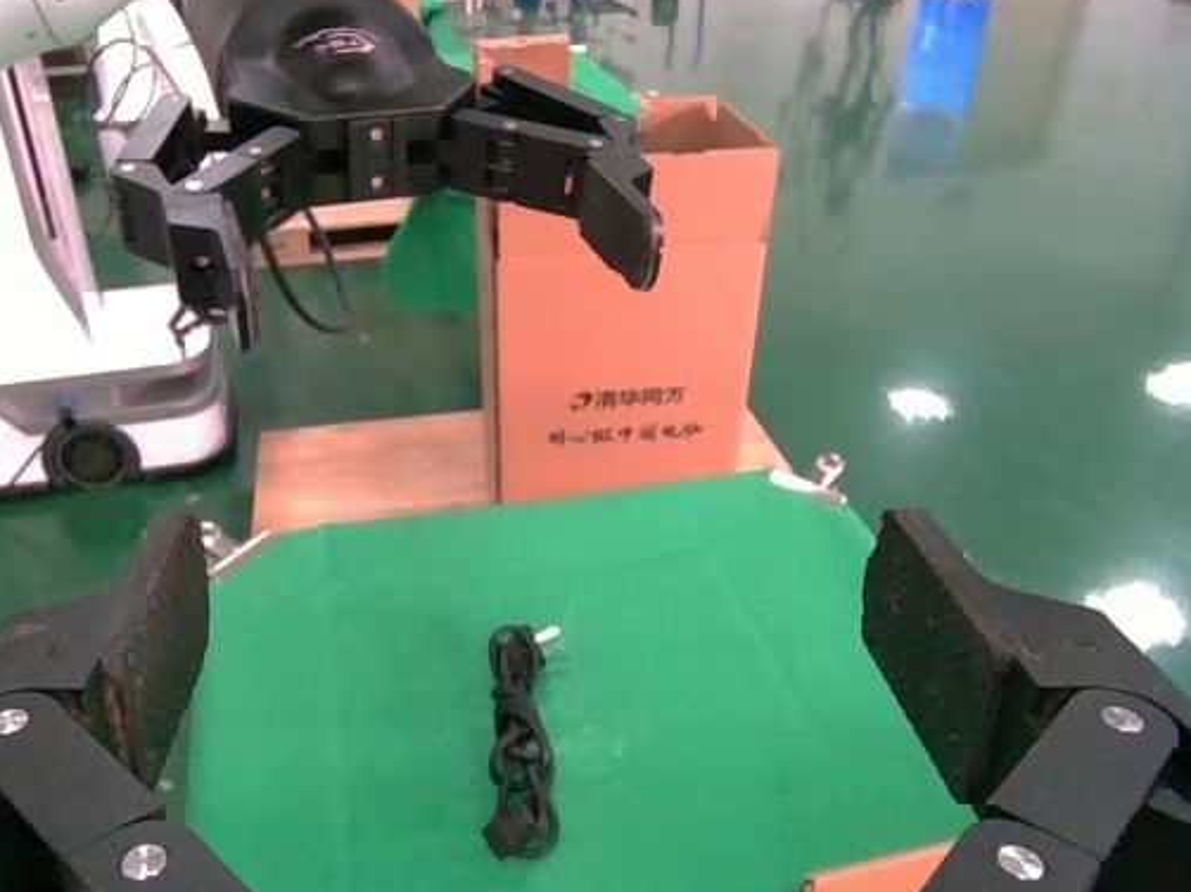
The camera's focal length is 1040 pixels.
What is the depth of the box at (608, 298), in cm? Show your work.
Real span ≈ 42.0 cm
Opposite edges: (485, 304), (760, 292)
Span in the image = √((760 − 485)² + (304 − 292)²) = 275 px
Distance from the camera = focal length × real span / span in the image = 1040 × 42.0 / 275 = 158.8 cm
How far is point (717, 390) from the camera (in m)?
1.645
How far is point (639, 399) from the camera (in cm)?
163.0
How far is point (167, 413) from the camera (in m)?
2.226
